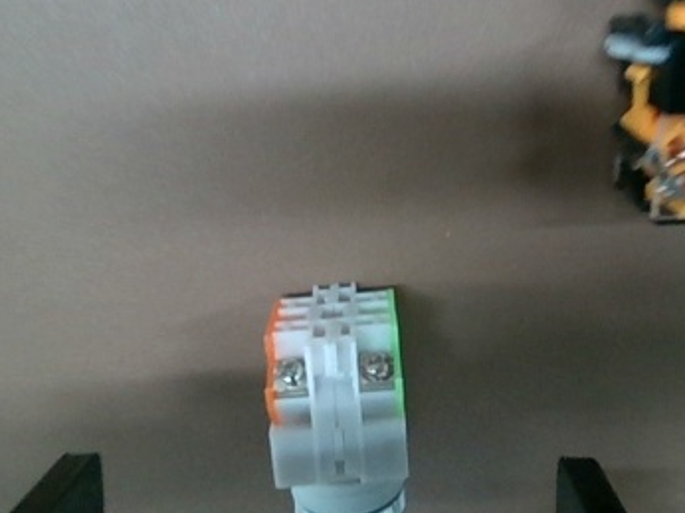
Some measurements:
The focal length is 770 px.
Q: how far r the fingers from the grey-green button at (x=335, y=422)
A: approx 0.5in
